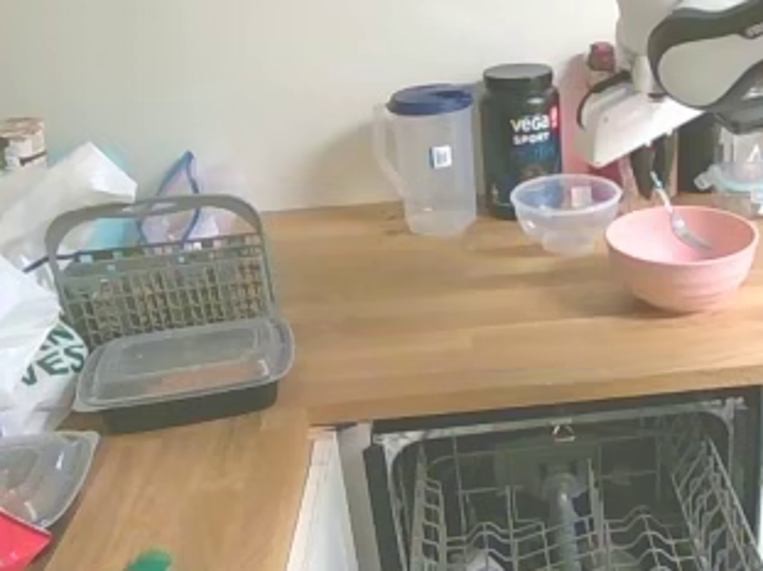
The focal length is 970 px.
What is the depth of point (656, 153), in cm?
109.7
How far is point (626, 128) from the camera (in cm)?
102.9
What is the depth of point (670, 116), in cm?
106.2
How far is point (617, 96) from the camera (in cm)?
100.7
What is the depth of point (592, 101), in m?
0.995
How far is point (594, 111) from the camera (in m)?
0.999
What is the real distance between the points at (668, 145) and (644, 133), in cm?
6.3
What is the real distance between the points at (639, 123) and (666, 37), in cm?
19.1
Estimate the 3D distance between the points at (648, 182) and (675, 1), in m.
0.254
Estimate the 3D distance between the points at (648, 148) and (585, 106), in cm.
12.5
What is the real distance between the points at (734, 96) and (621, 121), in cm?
18.6
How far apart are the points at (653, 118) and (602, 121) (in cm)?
7.8
